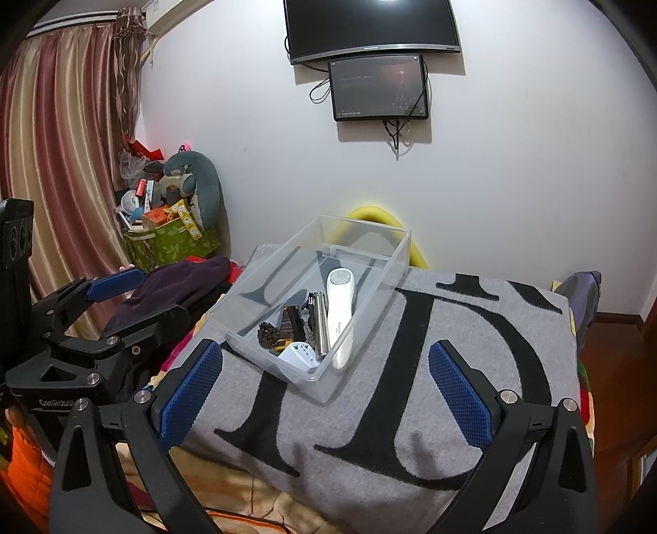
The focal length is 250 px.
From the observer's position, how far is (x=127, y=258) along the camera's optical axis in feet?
4.458

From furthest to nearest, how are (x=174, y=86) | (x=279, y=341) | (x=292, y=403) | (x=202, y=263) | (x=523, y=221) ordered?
(x=174, y=86) > (x=523, y=221) > (x=202, y=263) > (x=279, y=341) > (x=292, y=403)

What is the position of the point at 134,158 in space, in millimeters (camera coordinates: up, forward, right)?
(799, 1277, -1313)

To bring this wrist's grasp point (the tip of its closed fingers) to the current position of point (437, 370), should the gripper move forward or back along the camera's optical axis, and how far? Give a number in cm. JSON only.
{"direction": "back", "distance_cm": 3.0}

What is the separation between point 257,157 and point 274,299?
1.113 meters

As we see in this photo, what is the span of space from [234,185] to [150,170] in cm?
67.0

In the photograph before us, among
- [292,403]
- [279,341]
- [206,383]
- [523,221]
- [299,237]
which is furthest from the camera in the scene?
[523,221]

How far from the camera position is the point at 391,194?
110.1 centimetres

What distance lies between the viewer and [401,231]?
35.4cm

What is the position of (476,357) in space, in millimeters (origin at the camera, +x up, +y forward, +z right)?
(-101, 253, 185)

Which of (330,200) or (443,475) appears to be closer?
(443,475)

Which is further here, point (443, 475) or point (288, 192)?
point (288, 192)

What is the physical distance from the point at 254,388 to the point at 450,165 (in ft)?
3.572

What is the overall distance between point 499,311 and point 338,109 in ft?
3.175

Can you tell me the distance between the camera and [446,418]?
200mm

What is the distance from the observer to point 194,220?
130.1 centimetres

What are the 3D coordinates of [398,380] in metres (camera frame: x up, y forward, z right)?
(-0.117, 0.251, 0.083)

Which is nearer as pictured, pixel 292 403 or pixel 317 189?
pixel 292 403

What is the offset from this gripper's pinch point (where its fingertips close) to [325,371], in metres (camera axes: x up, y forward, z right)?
(-0.048, 0.079, 0.002)

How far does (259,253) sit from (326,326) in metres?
0.247

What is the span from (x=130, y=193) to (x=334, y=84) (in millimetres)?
1442

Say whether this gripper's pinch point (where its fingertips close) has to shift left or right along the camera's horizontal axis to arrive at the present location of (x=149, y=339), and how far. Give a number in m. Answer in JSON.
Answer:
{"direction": "left", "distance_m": 0.087}

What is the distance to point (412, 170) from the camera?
1.003 m

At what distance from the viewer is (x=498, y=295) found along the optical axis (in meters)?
0.316

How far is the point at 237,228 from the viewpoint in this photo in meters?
1.539

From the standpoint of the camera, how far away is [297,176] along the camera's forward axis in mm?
1218

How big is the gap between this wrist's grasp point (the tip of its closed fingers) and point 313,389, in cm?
11.8
